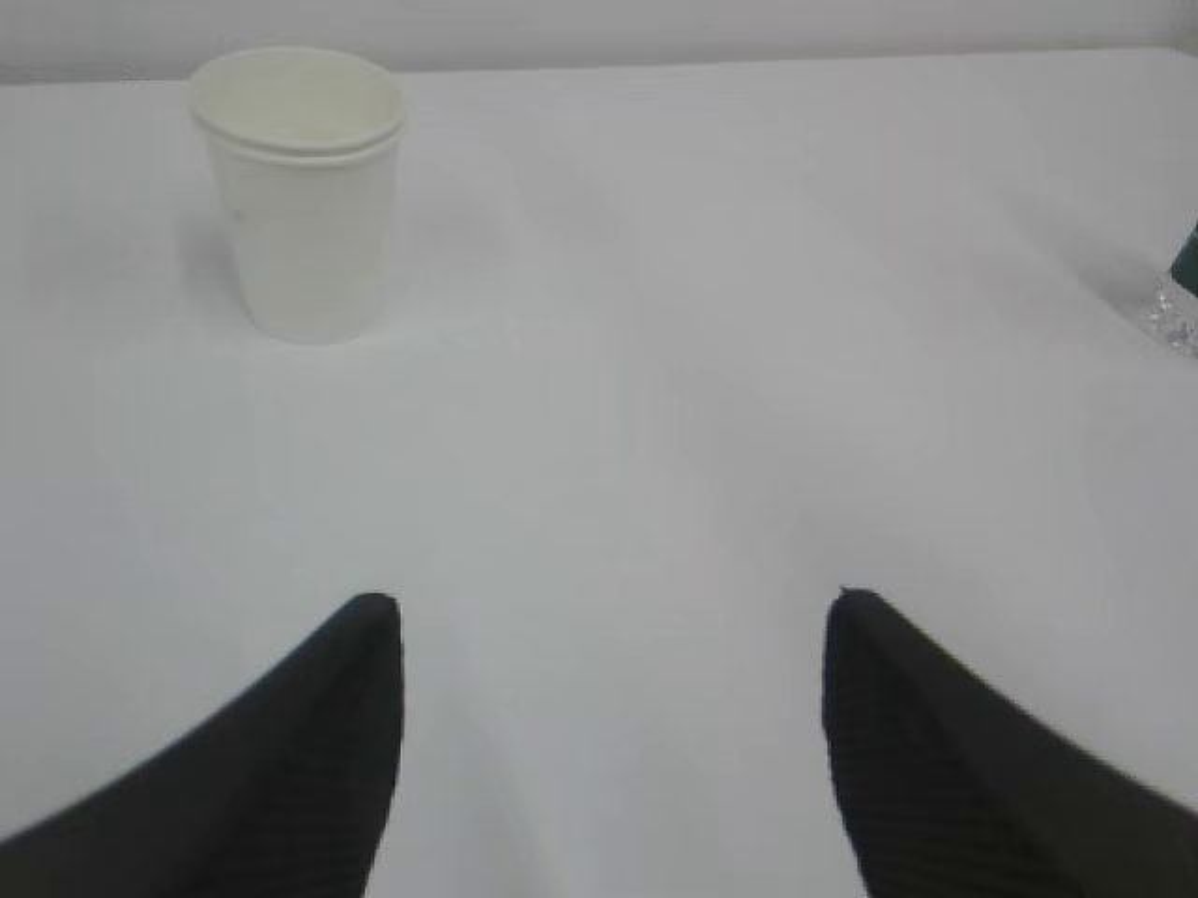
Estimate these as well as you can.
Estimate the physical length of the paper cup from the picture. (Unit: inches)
approximately 4.1 inches
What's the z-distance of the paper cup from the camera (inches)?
approximately 13.5 inches
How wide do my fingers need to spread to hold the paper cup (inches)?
approximately 2.3 inches
